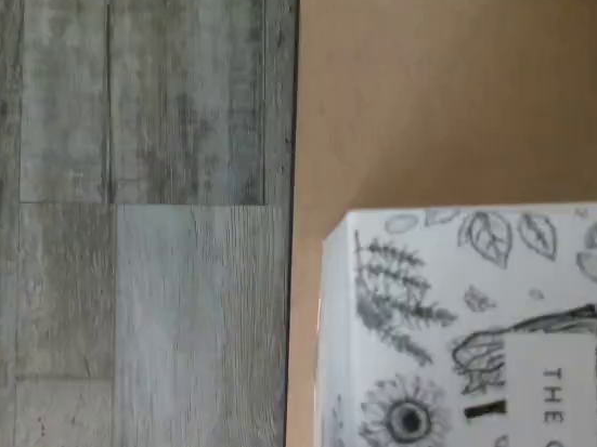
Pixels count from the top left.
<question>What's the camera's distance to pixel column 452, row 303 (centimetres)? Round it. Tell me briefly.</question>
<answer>The range from the camera to pixel column 452, row 303 is 11 centimetres.</answer>
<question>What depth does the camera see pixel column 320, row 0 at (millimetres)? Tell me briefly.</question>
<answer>Along the camera's viewing axis, pixel column 320, row 0 is 300 millimetres out.</answer>
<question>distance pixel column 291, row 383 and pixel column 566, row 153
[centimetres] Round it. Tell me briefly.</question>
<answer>Between pixel column 291, row 383 and pixel column 566, row 153, the distance is 16 centimetres.</answer>
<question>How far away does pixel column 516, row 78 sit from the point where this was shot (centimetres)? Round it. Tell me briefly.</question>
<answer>Measured from the camera, pixel column 516, row 78 is 30 centimetres away.</answer>
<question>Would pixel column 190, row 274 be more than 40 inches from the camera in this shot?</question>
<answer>No.</answer>
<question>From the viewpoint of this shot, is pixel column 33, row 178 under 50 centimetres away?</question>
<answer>Yes.</answer>
